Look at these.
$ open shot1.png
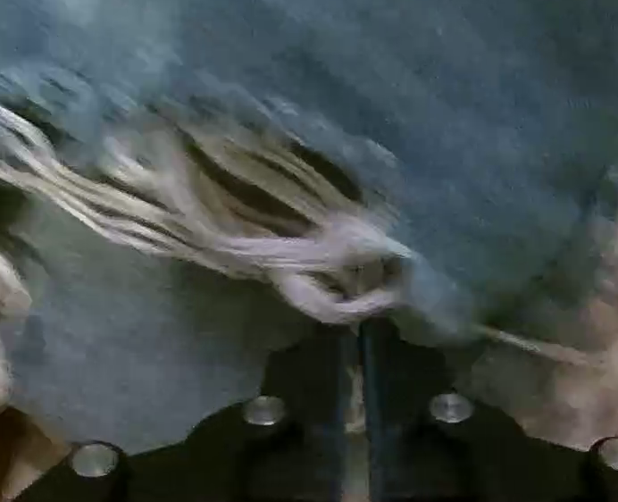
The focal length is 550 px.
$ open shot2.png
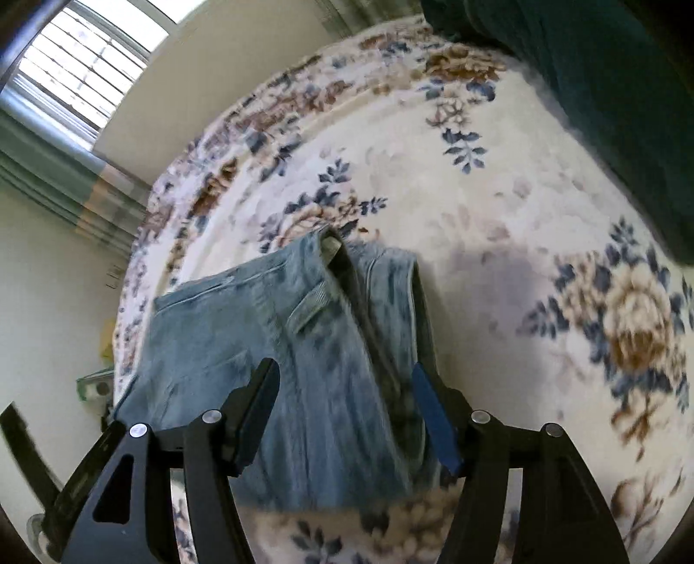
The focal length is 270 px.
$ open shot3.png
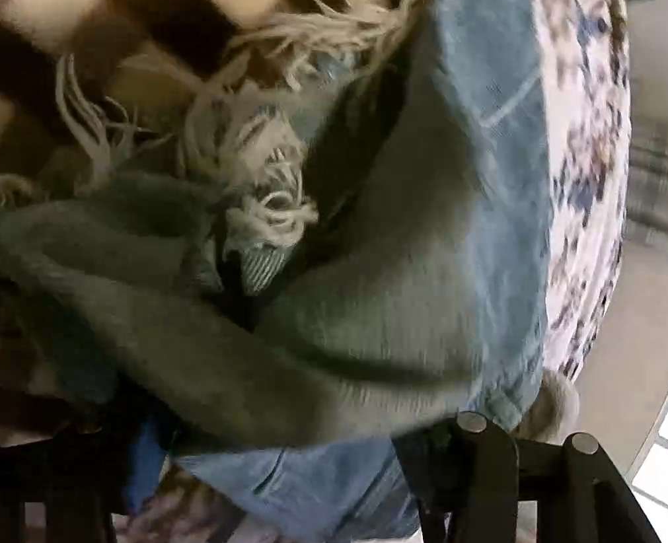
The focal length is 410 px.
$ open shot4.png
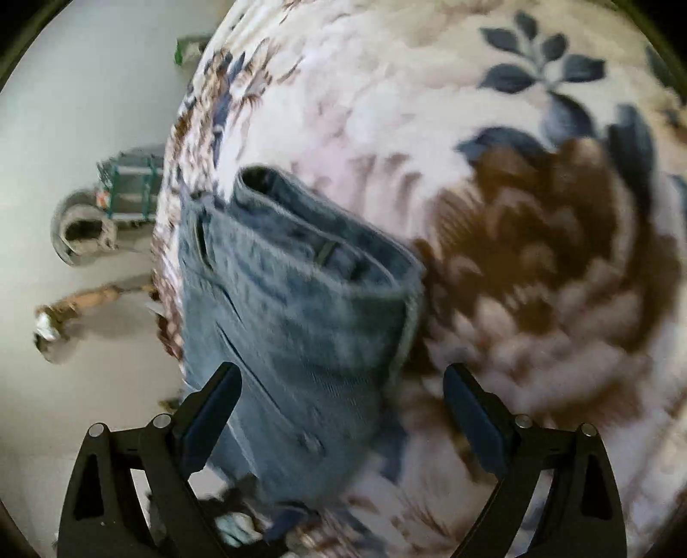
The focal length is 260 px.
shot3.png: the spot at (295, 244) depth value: 10.4 cm
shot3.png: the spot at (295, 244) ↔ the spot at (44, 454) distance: 7.9 cm
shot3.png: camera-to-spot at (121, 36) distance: 6.6 cm
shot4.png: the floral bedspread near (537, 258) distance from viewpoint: 9.5 cm
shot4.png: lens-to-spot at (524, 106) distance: 8.3 cm
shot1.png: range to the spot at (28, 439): 14.0 cm
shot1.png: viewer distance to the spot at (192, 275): 12.6 cm
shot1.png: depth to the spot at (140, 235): 11.7 cm
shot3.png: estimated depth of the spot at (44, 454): 6.2 cm
